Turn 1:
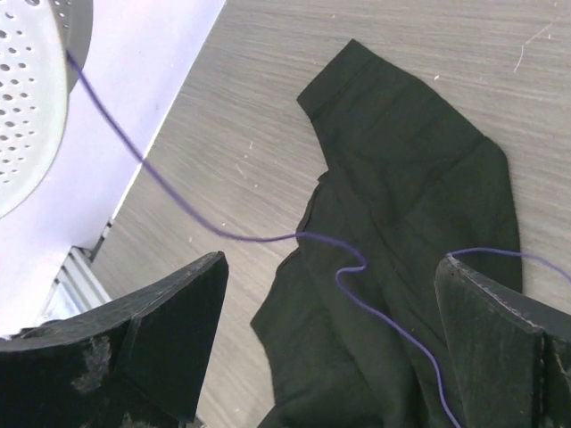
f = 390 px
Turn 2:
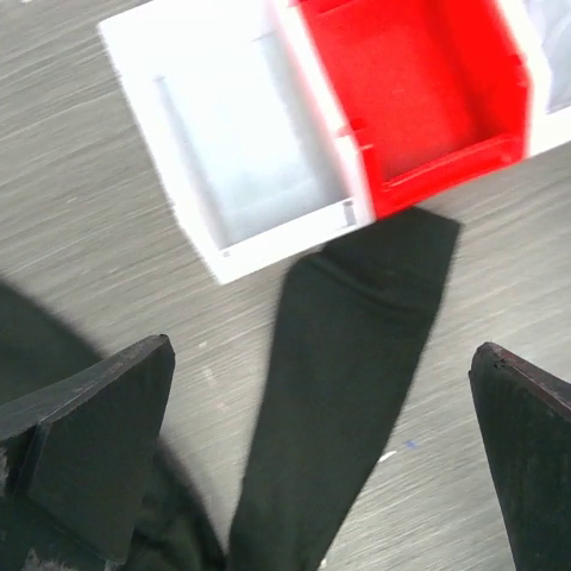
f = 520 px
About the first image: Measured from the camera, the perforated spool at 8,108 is 122 millimetres away.
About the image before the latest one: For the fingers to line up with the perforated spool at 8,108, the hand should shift 102 millimetres to the left.
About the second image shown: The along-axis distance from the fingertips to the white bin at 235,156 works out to 256 millimetres.
